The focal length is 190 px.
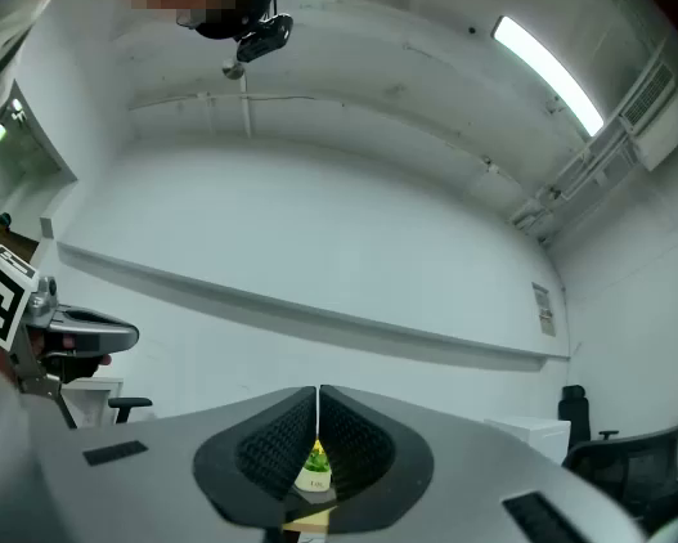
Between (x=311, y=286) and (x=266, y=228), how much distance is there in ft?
1.62

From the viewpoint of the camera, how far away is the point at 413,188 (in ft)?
5.74

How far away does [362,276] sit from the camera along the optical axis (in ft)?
3.84

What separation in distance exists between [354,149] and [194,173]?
1.47 m

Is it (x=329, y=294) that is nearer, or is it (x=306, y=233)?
(x=329, y=294)

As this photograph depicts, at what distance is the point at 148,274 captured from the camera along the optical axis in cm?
103.6

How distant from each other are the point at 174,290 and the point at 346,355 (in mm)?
1207

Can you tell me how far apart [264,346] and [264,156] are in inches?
63.19

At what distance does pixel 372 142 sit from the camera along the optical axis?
1.69 meters

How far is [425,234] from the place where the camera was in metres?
1.47

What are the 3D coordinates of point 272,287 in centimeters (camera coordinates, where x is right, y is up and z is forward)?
(-36.3, -8.4, 101.9)

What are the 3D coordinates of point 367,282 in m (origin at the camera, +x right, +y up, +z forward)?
(0.168, -0.064, 1.156)

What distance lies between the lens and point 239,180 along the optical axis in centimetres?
138.1

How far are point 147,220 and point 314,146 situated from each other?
1613 mm

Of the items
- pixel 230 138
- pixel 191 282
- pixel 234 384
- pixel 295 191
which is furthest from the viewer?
pixel 230 138

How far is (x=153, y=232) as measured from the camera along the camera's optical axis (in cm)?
102.8

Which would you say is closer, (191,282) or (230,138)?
(191,282)

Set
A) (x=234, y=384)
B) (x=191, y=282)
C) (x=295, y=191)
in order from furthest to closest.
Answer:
(x=295, y=191), (x=191, y=282), (x=234, y=384)

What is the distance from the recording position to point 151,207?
1.12 meters

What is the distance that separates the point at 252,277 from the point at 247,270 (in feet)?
0.17

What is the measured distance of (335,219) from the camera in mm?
1346

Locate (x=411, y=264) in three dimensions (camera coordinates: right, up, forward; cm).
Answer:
(48.5, 5.2, 129.4)

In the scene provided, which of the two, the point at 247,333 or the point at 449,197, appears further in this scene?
the point at 449,197
